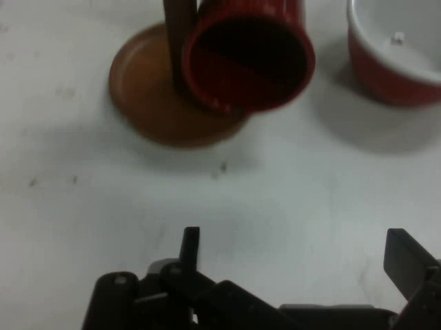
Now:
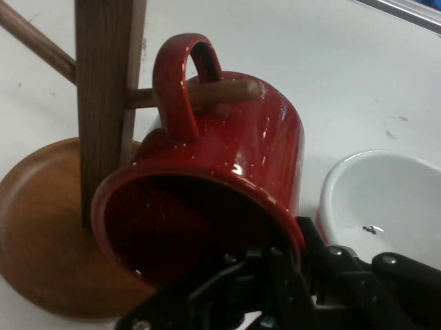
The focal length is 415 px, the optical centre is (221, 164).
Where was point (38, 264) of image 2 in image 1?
[156, 114]
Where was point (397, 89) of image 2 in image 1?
out of view
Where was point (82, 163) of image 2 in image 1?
[169, 25]
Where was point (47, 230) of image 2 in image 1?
[153, 93]
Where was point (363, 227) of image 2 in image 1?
[391, 39]
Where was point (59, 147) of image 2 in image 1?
[139, 36]
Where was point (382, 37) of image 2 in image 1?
out of view
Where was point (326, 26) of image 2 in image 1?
out of view
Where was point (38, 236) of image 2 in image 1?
[149, 98]
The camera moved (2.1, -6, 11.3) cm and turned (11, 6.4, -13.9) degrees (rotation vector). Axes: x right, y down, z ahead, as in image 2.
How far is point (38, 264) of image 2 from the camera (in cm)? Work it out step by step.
In image 1: (156, 114)
Lens distortion: small
With the camera's turn undone = (156, 114) rotated by (-11, -6.4, 13.9) degrees = (113, 173)
Disparity in y = 173 − 264 = -91 px
Pixels from centre = 173 − 164 = 9 px
Depth = (focal length × move down − pixels from centre × move ahead) ÷ disparity = (415 × (-6) − 9 × 11.3) ÷ (-91) = (-2490 − 101.7) ÷ (-91) = -2591.7 ÷ (-91) = 28.5 cm
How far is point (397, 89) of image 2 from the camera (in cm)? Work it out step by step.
In image 1: out of view, so can't triangulate
Estimated depth ≈ 55.1 cm
